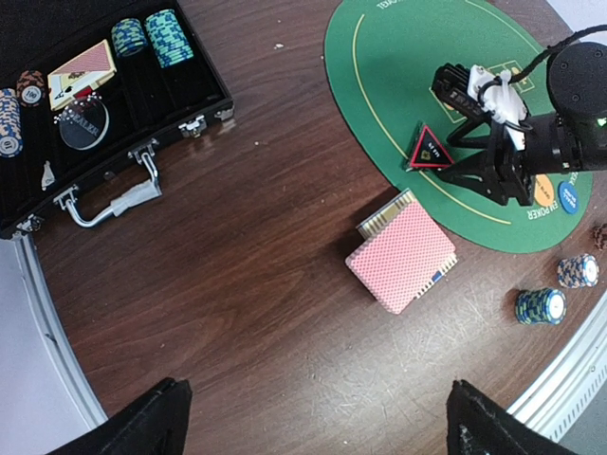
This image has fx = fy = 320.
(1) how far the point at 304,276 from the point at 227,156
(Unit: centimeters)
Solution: 14.3cm
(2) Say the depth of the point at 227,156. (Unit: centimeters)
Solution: 30.9cm
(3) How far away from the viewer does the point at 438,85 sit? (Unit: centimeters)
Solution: 22.6cm
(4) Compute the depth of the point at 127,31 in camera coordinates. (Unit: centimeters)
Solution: 27.7cm
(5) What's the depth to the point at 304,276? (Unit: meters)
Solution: 0.299m
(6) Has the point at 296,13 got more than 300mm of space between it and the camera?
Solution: Yes
